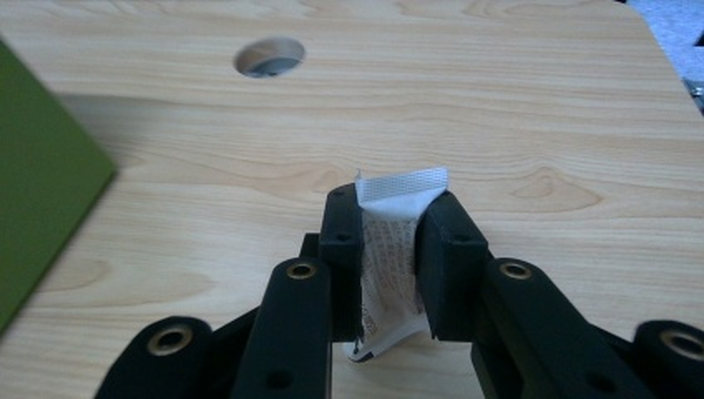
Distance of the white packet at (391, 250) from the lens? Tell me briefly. Looks like 9.5 centimeters.
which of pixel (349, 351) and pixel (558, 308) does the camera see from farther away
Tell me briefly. Pixel (349, 351) is further away.
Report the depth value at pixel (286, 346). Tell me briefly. I'd estimate 5.5 centimeters.
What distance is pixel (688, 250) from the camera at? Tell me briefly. It's 14.2 centimeters away.
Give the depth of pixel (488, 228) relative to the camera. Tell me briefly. 15.5 centimeters.
